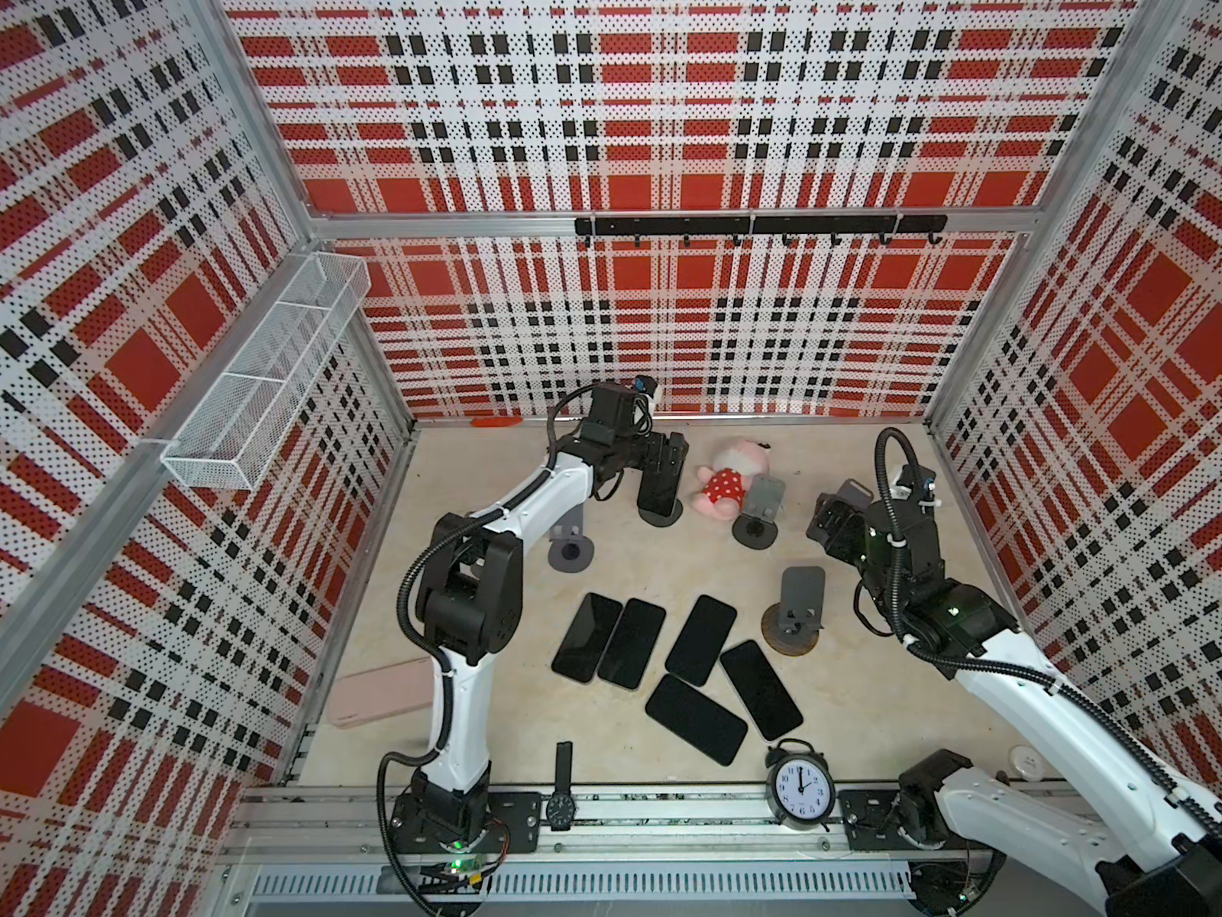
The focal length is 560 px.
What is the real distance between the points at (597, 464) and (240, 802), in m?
0.68
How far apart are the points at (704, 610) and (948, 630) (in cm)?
47.0
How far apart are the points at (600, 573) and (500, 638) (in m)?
0.43
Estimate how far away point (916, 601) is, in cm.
57.0
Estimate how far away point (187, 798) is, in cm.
68.3
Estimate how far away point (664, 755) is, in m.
0.81
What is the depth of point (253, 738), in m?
0.81
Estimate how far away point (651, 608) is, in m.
0.95
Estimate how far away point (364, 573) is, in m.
1.02
